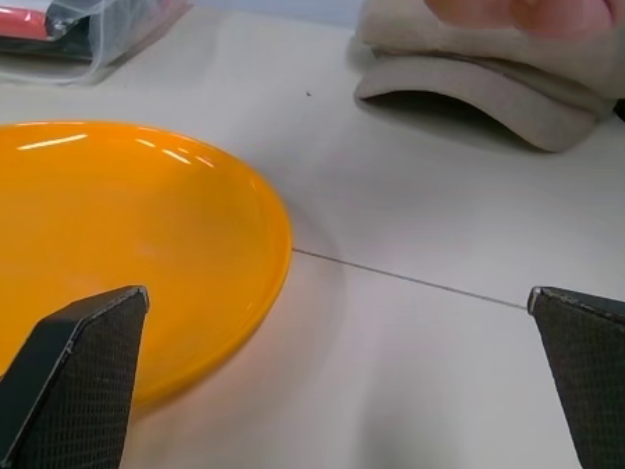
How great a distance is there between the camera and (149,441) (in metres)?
0.174

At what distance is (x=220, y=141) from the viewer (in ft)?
1.191

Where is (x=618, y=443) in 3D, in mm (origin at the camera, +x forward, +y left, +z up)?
(80, -43, -30)

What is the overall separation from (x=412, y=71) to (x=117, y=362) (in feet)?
1.213

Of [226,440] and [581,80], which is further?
[581,80]

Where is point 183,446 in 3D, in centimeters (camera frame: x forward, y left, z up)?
(17.5, 4.3, -7.0)

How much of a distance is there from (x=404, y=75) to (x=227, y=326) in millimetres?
266

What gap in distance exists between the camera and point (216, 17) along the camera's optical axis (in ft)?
1.912

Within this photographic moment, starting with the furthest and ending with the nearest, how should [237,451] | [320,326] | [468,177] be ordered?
[468,177]
[320,326]
[237,451]

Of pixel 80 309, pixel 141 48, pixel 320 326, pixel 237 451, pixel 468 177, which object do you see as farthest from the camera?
pixel 141 48

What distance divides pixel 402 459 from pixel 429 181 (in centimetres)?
20.4

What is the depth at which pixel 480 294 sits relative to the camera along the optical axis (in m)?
0.264

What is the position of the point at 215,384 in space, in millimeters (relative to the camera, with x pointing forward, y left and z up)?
(198, 36, -56)

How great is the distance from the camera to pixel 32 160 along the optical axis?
0.964 ft

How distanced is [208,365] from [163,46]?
0.383 meters

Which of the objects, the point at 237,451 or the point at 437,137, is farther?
the point at 437,137

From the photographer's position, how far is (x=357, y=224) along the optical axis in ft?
0.986

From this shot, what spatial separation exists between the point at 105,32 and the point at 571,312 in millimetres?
408

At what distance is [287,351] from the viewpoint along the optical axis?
8.51 inches

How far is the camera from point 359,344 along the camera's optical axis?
225 mm

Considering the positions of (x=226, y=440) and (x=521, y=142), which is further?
(x=521, y=142)

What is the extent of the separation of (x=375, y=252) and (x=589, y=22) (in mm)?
137

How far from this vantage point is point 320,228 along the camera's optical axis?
292 mm
